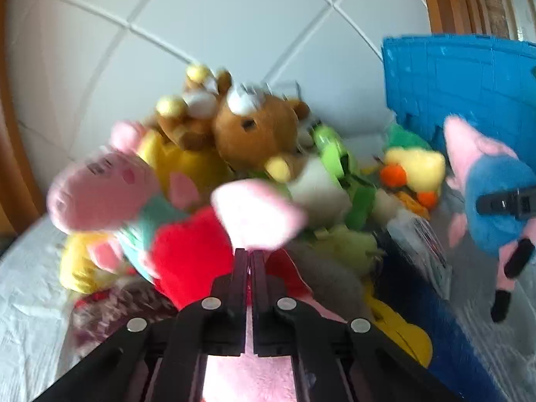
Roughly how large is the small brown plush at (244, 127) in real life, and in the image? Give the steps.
Real size ≈ 10.7 cm
Endpoints: (214, 120), (296, 141)
Apparent size = sqrt((296 - 214)^2 + (141 - 120)^2) = 85 px
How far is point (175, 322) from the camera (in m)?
0.069
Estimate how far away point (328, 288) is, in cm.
16.6
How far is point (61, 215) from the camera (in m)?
0.151
